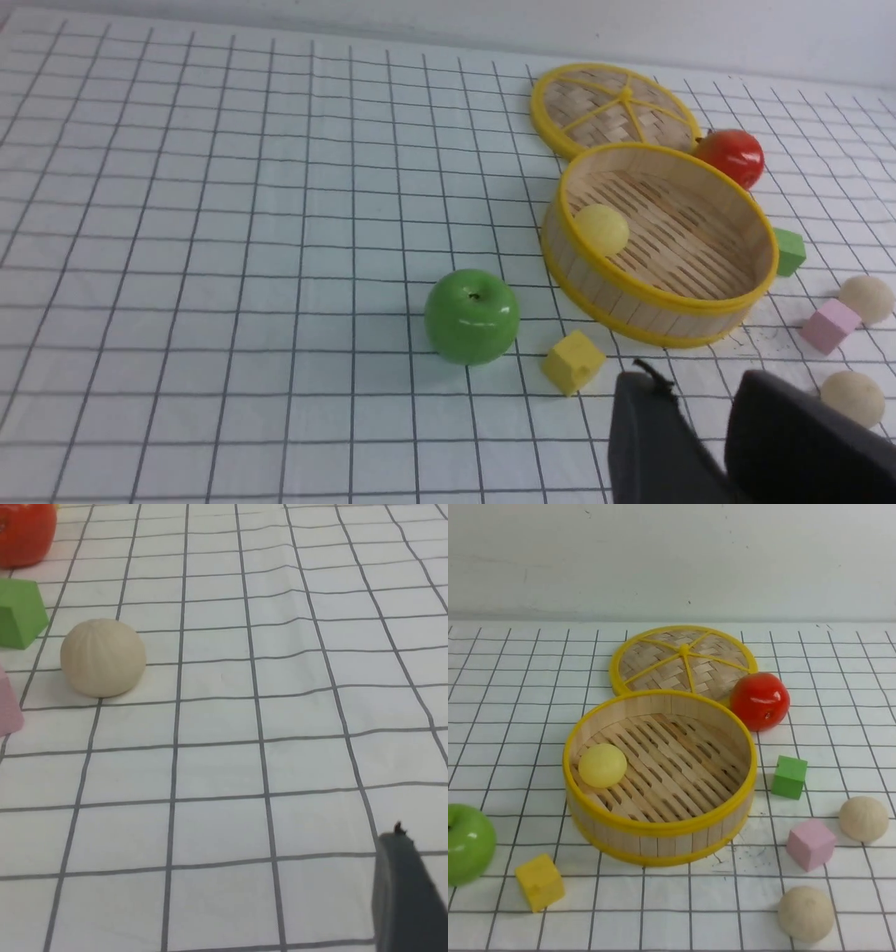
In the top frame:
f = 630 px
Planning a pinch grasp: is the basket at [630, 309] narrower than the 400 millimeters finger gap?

yes

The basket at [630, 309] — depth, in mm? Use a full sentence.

The camera's distance to the basket at [630, 309] comes out to 564 millimeters.

